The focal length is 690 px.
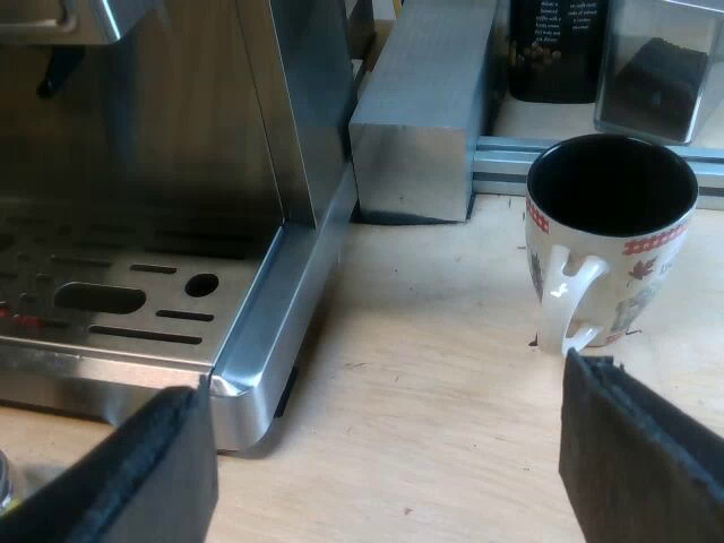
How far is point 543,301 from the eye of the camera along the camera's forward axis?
0.341m

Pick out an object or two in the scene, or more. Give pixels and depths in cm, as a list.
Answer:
- mug (635, 283): 34.3 cm

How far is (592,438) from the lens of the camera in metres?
0.102

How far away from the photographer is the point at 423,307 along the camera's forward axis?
0.436m

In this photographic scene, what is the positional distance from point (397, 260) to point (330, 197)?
0.067 meters

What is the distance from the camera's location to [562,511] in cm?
33.4

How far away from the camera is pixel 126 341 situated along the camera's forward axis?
367mm

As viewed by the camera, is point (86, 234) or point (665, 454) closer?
point (665, 454)

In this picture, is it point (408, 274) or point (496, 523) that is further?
point (408, 274)

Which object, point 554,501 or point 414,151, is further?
point 414,151

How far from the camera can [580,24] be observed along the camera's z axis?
0.518m

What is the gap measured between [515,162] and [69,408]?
32.1cm

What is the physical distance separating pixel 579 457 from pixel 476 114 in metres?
0.391

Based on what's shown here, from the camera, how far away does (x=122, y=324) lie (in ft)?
1.233

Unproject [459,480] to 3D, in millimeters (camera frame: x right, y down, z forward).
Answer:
(44, 100, 351)

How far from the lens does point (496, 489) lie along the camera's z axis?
34.6 cm

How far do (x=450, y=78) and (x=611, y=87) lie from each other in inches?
5.44

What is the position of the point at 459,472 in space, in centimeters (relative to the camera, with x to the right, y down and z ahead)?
(4.5, 9.6, 35.5)
